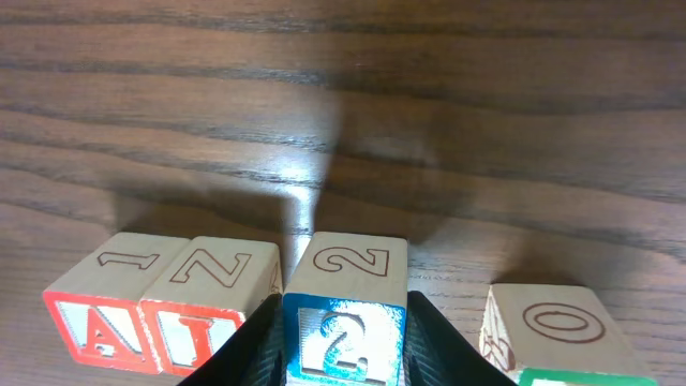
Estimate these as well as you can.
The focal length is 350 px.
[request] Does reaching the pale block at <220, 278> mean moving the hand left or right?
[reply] left
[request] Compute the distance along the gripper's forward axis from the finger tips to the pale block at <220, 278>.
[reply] 7 mm
